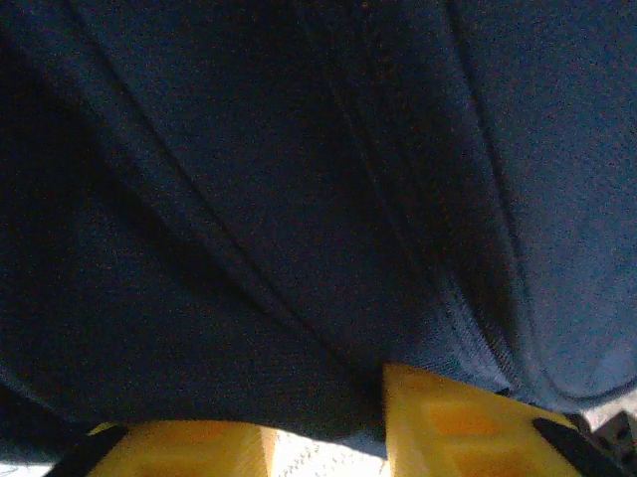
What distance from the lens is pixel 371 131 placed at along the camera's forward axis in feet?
0.206

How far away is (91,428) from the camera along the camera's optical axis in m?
0.072

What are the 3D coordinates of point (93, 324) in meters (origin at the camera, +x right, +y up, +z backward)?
(-0.037, -0.014, -0.061)

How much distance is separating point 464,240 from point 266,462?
0.059 m

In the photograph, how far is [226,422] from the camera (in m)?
0.066

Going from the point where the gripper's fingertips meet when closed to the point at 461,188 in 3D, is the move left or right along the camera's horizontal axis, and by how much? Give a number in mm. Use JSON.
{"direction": "right", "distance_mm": 23}

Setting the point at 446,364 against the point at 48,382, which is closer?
the point at 48,382

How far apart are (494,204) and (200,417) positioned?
6.5 cm

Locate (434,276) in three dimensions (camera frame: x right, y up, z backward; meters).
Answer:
(0.023, -0.008, -0.078)

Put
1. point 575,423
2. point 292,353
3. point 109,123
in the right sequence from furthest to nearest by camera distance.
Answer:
1. point 575,423
2. point 292,353
3. point 109,123

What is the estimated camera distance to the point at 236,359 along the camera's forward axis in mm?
67

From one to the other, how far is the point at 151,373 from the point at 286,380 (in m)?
0.023

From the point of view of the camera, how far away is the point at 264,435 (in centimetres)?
7.5

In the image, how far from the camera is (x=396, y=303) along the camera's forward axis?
7.9 cm

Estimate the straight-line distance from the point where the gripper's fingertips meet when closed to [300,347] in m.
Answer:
0.026

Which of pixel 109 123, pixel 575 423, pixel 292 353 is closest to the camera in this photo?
pixel 109 123

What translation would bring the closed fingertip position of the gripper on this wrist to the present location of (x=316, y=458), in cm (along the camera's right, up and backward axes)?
(-0.5, -7.1, -9.1)

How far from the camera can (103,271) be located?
6.1 centimetres

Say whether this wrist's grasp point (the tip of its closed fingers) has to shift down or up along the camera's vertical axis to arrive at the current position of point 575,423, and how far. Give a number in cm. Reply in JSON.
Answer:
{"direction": "down", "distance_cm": 4.8}

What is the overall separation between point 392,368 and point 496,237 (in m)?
0.036

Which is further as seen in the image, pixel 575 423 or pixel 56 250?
pixel 575 423

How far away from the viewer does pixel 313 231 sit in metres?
0.067

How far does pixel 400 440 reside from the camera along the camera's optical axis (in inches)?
2.74

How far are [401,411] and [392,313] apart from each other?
1.9cm

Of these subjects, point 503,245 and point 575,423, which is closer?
point 503,245

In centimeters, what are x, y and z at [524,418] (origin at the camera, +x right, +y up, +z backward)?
(3.4, -3.0, -6.4)

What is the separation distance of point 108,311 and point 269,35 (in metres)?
0.049
